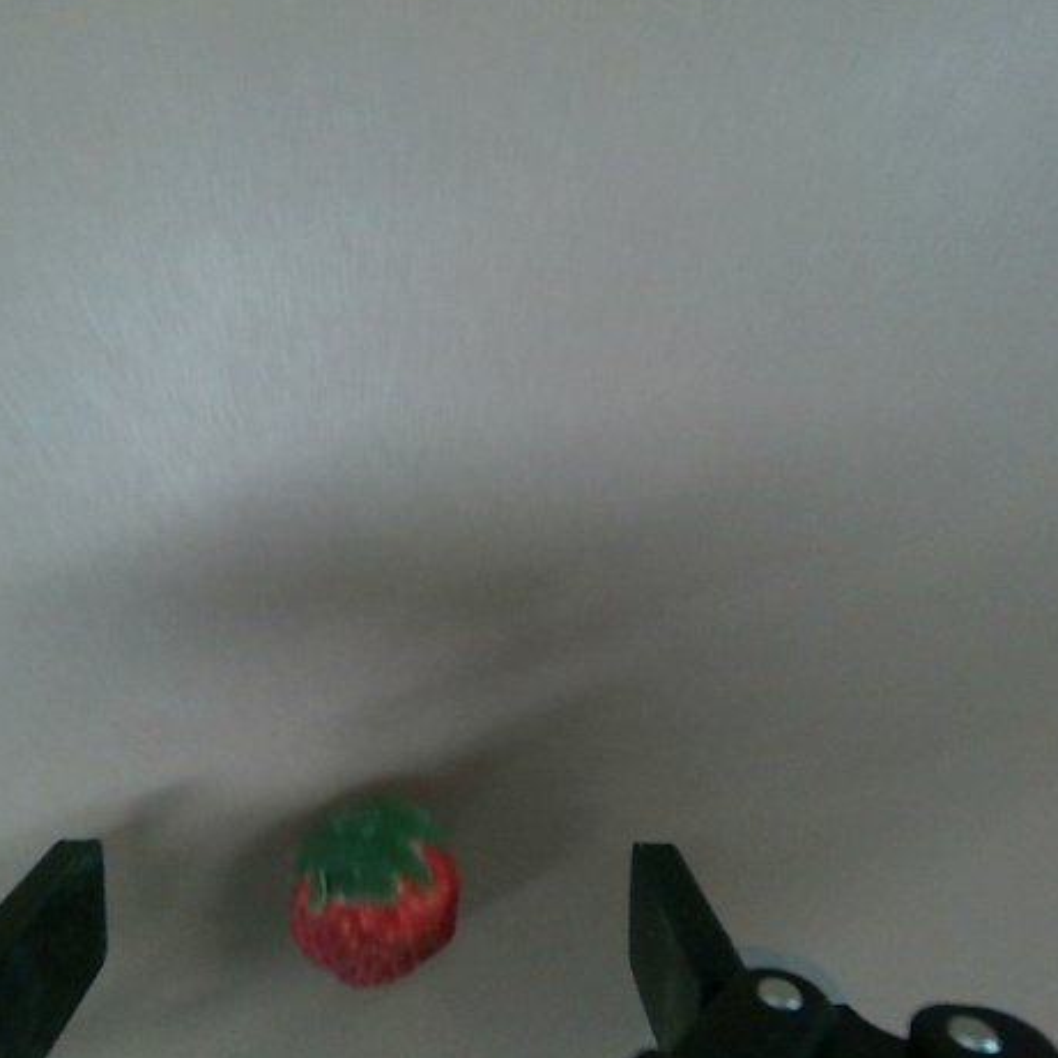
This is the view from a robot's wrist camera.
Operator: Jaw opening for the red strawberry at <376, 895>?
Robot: Around 1.3 inches across.
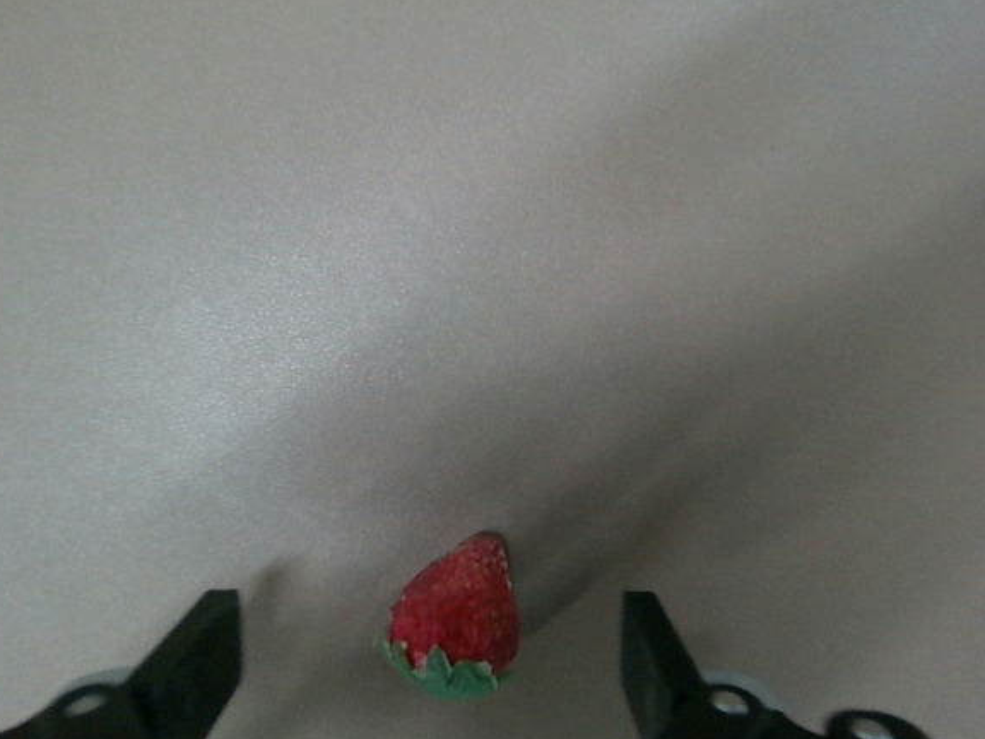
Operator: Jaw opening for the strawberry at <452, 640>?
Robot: Around 1.1 inches across.
